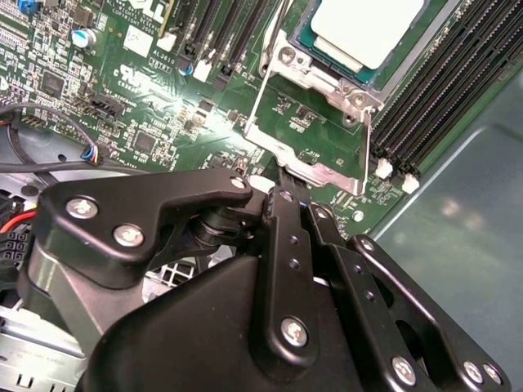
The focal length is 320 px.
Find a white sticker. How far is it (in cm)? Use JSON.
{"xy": [139, 41], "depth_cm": 17.0}
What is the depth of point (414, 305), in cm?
9.9
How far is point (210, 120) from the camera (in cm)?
19.2
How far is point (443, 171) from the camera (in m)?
0.195
